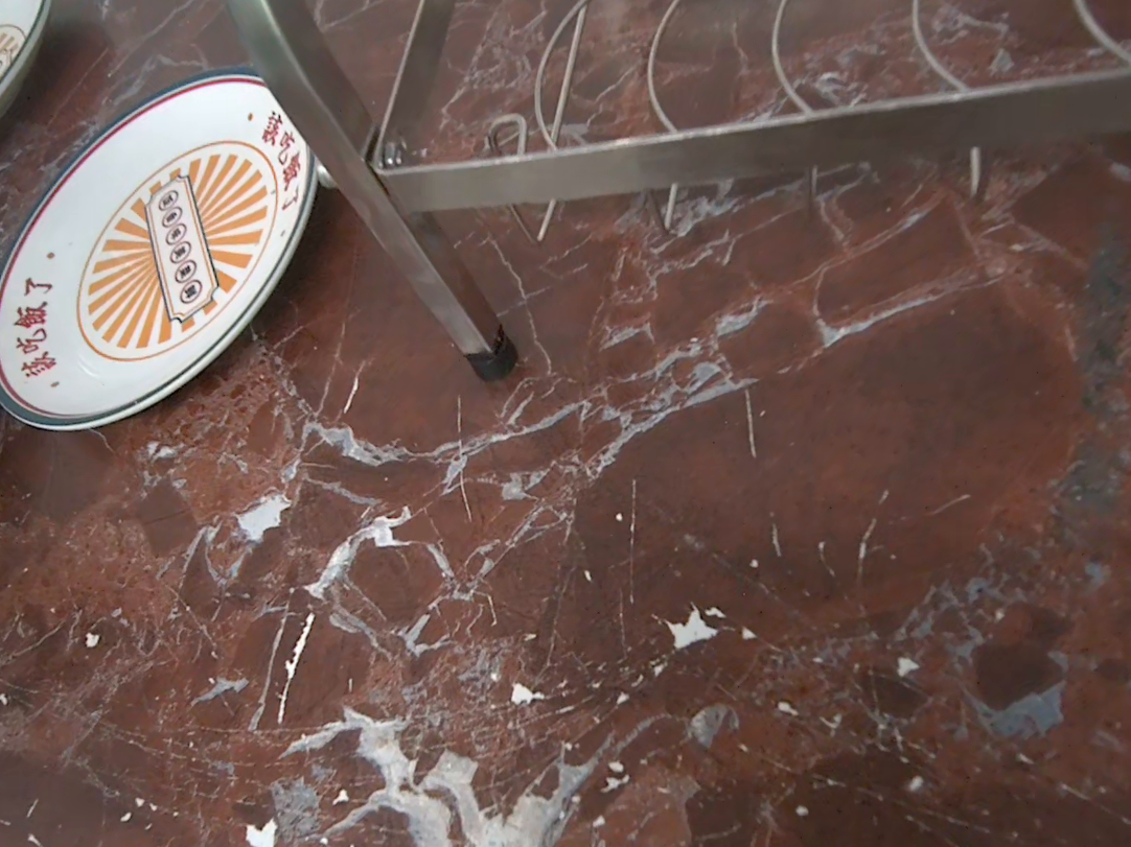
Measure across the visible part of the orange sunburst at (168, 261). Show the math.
Real size ≈ 11.2 cm
Edges: (101, 354), (252, 147)
Apparent size = √((252 - 101)² + (354 - 147)²) = 256 px
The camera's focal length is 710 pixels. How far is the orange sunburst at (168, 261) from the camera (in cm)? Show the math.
Depth = focal length × real size / apparent size = 710 × 11.2 / 256 = 31.1 cm
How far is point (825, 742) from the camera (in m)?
0.171
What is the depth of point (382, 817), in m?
0.201
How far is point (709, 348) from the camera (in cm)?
22.0
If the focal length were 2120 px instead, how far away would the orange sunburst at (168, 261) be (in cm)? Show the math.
Depth = focal length × real size / apparent size = 2120 × 11.2 / 256 = 92.8 cm
